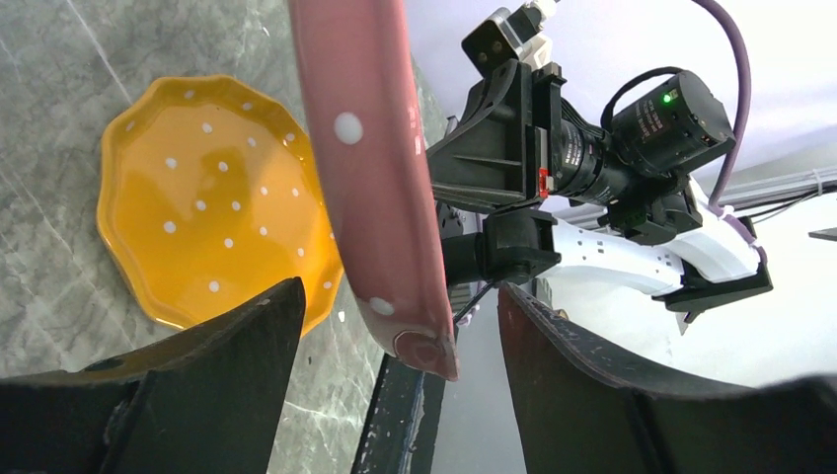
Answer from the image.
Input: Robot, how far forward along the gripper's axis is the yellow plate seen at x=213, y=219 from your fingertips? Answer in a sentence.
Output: Along the gripper's pointing direction, the yellow plate seen at x=213, y=219 lies ahead of the fingertips by 11 cm.
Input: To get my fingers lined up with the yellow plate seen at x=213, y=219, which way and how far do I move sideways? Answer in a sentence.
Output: Laterally, the yellow plate seen at x=213, y=219 lies away from the gripper tips by 13 cm to the left.
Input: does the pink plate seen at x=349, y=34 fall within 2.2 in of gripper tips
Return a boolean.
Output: false
